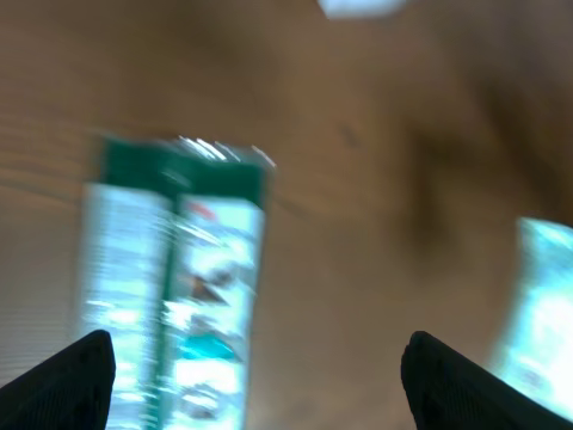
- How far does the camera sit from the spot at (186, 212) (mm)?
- Roughly 312 millimeters.
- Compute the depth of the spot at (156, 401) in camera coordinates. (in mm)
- Roughly 301 millimeters.
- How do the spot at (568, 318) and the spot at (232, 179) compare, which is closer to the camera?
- The spot at (232, 179).
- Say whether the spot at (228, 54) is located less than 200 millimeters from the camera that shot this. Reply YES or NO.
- NO.
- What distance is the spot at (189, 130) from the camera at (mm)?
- Roughly 326 millimeters.
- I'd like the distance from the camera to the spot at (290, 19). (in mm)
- Roughly 365 millimeters.
